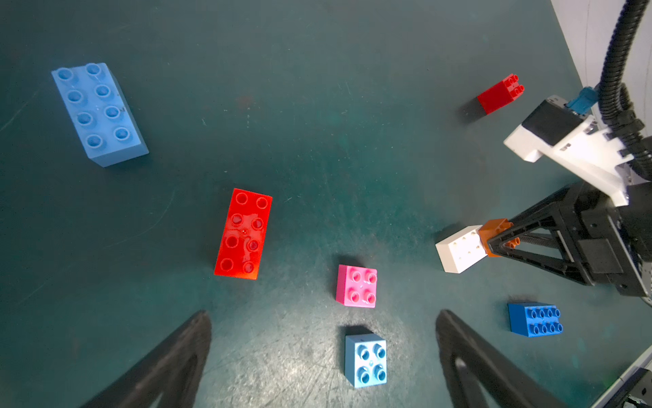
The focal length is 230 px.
Q1. Measure the width of the pink brick located at [356, 285] from the image. (Unit: millimeters) Digits only.
A1. 35

Q2. Which has the lower depth value, the pink brick located at [356, 285] or the blue brick located at [534, 320]?
A2. pink brick

Q3. Tell me the distance from the viewpoint to the light-blue square brick located at [366, 360]. (Unit: millimeters) Digits only.
A3. 192

